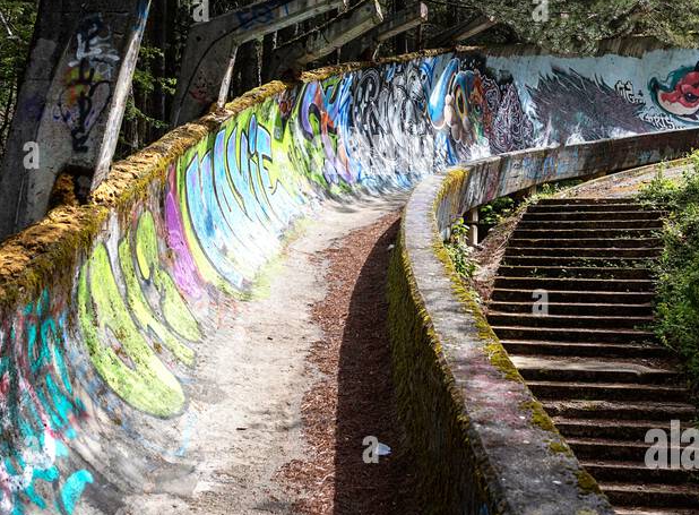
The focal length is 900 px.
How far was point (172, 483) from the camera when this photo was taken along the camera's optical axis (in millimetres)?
5241

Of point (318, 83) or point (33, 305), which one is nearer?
point (33, 305)

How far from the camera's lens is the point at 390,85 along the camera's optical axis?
61.6ft

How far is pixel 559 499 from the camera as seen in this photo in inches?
141

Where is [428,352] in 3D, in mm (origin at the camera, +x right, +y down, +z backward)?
(496, 590, -5670)

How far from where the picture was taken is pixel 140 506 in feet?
16.0

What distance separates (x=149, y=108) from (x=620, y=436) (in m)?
16.0

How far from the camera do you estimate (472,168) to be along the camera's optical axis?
15723mm

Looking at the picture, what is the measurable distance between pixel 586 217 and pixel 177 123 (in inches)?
270

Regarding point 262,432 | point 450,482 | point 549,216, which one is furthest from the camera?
point 549,216

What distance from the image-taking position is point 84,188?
260 inches

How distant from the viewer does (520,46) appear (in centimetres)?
2408

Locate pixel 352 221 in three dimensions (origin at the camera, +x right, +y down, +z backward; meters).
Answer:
(0.05, -0.57, -14.02)

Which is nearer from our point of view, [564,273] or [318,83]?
[564,273]

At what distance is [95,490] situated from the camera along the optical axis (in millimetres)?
4739

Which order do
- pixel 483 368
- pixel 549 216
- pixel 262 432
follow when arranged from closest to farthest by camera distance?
pixel 483 368, pixel 262 432, pixel 549 216

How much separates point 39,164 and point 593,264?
26.8 ft

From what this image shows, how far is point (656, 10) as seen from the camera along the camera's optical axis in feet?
73.3

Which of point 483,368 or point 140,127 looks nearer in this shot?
point 483,368

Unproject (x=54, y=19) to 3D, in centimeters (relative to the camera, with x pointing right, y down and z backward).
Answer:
(-220, -178, -671)

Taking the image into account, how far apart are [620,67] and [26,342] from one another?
83.4 feet

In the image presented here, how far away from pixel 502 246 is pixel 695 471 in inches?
249

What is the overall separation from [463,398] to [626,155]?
63.8 ft
